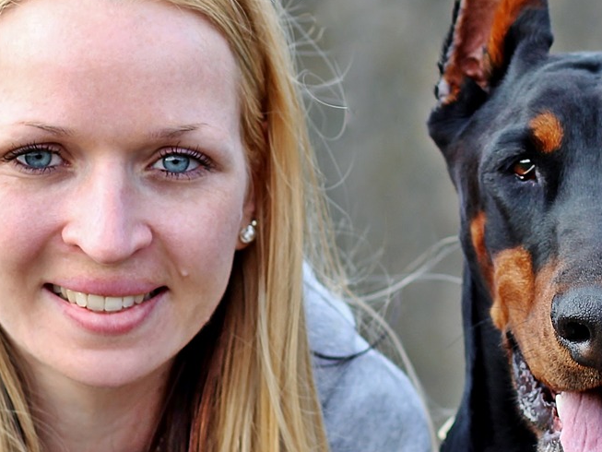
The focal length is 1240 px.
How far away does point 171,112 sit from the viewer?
91.1 inches

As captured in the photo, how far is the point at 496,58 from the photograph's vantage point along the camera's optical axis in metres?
2.64

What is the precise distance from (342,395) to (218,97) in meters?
0.88

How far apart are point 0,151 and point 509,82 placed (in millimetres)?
1060

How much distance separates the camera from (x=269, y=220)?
2700 millimetres

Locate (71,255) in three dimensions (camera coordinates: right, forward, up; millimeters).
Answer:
(-437, 2352, -55)

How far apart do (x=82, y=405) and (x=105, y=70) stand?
820mm

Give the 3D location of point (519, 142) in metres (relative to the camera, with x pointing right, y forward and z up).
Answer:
(0.43, 2.45, 0.17)

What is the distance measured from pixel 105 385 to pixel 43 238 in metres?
0.35

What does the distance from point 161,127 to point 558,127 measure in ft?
2.53

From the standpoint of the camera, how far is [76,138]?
89.5 inches

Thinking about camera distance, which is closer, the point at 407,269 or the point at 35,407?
the point at 35,407

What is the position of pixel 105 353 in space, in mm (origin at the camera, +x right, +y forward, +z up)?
(-385, 2438, -251)

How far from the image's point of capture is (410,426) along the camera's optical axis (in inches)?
115

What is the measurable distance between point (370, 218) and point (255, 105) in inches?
212

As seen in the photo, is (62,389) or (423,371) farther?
(423,371)

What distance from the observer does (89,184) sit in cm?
230

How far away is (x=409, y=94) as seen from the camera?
25.9 ft

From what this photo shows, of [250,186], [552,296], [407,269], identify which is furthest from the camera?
[407,269]

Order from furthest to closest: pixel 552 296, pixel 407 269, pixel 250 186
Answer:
pixel 407 269 → pixel 250 186 → pixel 552 296

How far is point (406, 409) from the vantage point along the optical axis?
9.71 feet

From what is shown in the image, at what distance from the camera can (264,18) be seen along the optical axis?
103 inches

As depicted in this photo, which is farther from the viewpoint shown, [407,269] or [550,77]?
[407,269]
